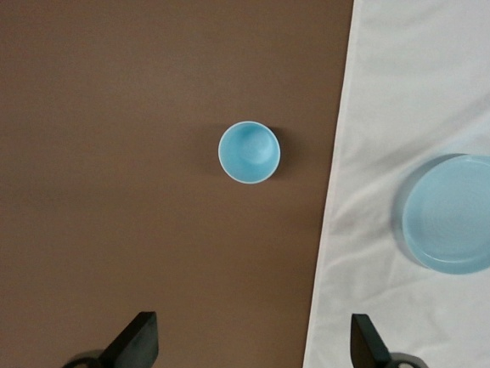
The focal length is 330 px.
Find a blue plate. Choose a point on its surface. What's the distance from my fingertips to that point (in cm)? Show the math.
Where the fingertips would meet: pixel (253, 332), depth ≈ 16.4 cm
Blue plate: pixel (464, 212), depth ≈ 49.6 cm
Forward = object depth − fingertip depth = 49.6 − 16.4 = 33.2 cm
Right of the fingertips ≈ 30.0 cm
Down from the fingertips ≈ -5.4 cm
Total distance = √(forward² + right² + down²) = √(33.2² + 30.0² + (-5.4)²) = 45.1 cm
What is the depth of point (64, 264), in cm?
55.6
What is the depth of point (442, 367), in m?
0.575
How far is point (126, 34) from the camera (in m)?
0.456
